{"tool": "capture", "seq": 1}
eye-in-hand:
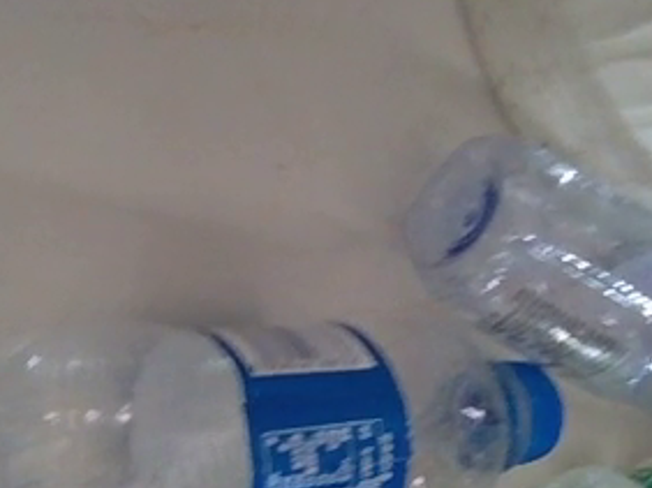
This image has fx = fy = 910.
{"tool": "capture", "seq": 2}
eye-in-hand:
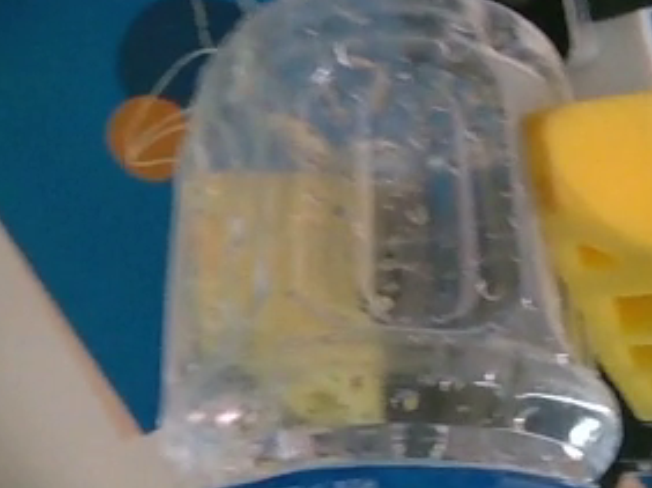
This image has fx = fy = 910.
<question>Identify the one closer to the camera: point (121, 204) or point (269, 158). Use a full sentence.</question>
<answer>Looking at point (121, 204) and point (269, 158), the camera sits closer to point (269, 158).</answer>
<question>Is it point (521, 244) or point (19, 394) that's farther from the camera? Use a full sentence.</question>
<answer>Comparing point (19, 394) and point (521, 244), the more distant object is point (19, 394).</answer>
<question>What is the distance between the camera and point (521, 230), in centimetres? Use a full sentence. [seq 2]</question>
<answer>Looking through the camera, point (521, 230) is about 11.4 cm away.</answer>
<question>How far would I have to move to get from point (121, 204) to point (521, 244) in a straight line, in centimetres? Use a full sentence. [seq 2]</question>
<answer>A straight line from point (121, 204) to point (521, 244) would be 58.5 cm long.</answer>
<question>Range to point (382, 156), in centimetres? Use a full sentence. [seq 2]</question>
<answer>From the lens, point (382, 156) is about 11.6 cm away.</answer>
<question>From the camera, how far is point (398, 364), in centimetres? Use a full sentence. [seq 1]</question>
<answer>Relative to the camera, point (398, 364) sits at a depth of 23.9 cm.</answer>
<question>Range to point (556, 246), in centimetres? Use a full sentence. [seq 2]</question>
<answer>The depth of point (556, 246) is 12.2 cm.</answer>
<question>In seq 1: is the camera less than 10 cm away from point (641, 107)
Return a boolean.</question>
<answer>False</answer>
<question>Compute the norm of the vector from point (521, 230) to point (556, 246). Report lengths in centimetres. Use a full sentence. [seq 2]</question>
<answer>Going straight from point (521, 230) to point (556, 246) covers 1.1 cm.</answer>
